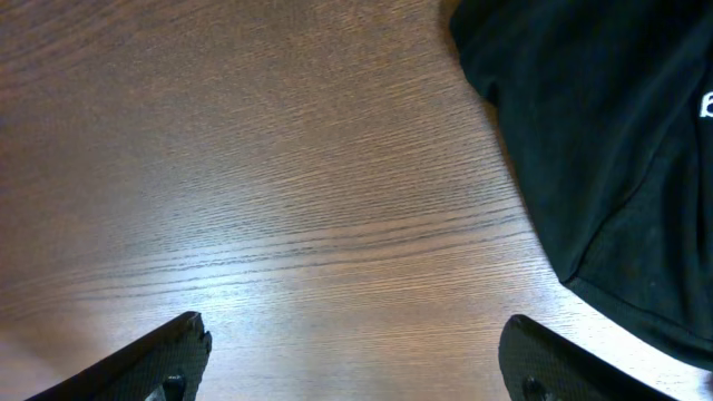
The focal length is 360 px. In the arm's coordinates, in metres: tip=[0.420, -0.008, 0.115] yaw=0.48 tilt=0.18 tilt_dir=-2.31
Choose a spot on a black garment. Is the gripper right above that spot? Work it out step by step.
Black garment: pixel (591, 68)
Spot straight below the gripper: (390, 161)
Offset right in the image ≈ 0.083 m
Offset up in the image ≈ 0.054 m
Image right, in the arm's axes = (cos(yaw), sin(yaw)) = (cos(0.48), sin(0.48)) = (0.887, 0.462)
Image up, in the arm's axes = (-sin(yaw), cos(yaw)) = (-0.462, 0.887)
Move = offset right × image right + offset up × image up = 0.083 × (0.887, 0.462) + 0.054 × (-0.462, 0.887) = (0.049, 0.086) m
New position = tip + move = (0.420, -0.008) + (0.049, 0.086) = (0.469, 0.078) m
Length of the move = √(0.049² + 0.086²) = 0.099 m
Lined up (within 0.02 m)? 0.099 ≥ 0.02, so no
